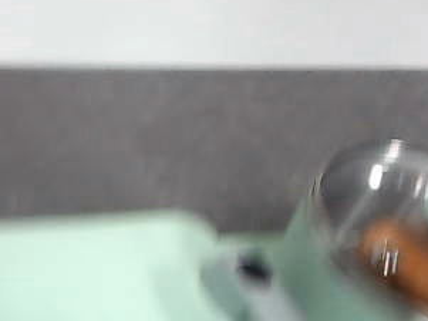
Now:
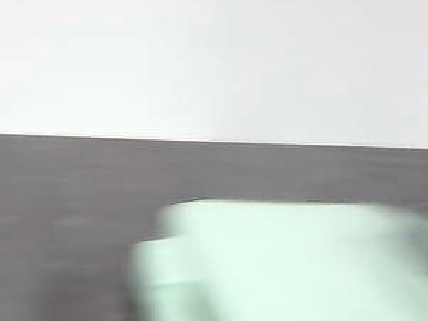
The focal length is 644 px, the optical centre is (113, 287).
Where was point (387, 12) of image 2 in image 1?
out of view
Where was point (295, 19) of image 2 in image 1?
out of view
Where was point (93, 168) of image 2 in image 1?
out of view
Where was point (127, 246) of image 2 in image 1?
out of view
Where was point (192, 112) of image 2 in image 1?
[5, 33]
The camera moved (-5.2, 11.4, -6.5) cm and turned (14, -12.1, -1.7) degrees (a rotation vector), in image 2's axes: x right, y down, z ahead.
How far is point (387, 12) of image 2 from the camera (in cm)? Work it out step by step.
In image 1: out of view, so can't triangulate
Depth ≈ 71.5 cm
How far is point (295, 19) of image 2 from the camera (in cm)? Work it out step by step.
In image 1: out of view, so can't triangulate
Depth ≈ 70.2 cm
